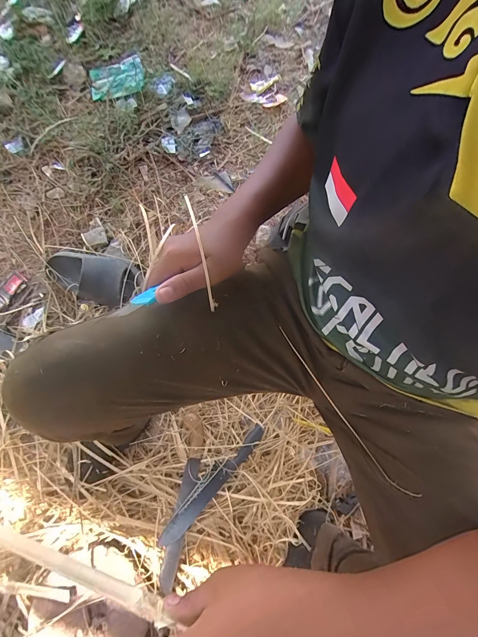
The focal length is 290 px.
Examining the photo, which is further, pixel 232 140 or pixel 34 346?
pixel 232 140

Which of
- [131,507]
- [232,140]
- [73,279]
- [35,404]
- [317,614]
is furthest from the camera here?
[232,140]

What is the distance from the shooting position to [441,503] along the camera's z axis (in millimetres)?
307

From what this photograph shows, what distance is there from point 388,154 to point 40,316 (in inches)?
32.93

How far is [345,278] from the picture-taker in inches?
11.59

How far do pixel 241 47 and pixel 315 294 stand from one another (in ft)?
3.205

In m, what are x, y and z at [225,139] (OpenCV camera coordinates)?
(-0.040, -0.514, 0.848)

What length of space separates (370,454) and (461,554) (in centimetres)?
11.8

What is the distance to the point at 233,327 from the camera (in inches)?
13.85

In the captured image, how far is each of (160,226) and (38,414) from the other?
622mm

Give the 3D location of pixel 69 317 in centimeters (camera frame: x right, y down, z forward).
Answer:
(-43.5, -0.2, 75.6)

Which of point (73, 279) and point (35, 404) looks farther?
point (73, 279)

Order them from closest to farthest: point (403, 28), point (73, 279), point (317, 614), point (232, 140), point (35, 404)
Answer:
point (403, 28) → point (317, 614) → point (35, 404) → point (73, 279) → point (232, 140)

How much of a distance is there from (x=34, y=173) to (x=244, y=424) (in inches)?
34.64

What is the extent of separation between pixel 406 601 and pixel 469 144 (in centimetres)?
33.2

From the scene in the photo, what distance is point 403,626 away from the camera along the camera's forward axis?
23.0 centimetres

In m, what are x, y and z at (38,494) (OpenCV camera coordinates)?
(-0.430, 0.379, 0.634)

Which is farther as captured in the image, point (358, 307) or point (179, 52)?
point (179, 52)

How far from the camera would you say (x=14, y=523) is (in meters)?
0.621

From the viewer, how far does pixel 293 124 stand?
375mm

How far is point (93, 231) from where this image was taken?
2.564 feet

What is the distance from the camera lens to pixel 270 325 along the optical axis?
0.379m

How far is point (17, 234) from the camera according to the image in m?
0.799
